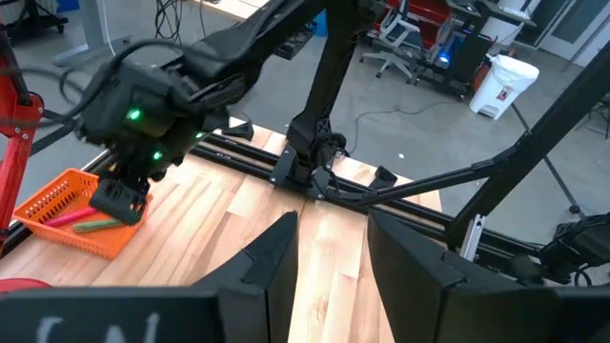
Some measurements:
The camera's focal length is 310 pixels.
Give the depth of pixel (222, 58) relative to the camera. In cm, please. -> Approximately 34.5 centimetres.
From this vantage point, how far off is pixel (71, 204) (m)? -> Approximately 0.527 metres.
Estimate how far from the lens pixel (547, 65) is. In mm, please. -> Approximately 4924 millimetres.
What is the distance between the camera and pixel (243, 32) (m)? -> Approximately 0.368 metres.
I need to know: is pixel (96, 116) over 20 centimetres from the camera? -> Yes.
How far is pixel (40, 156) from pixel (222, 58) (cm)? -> Approximately 186.5 centimetres.
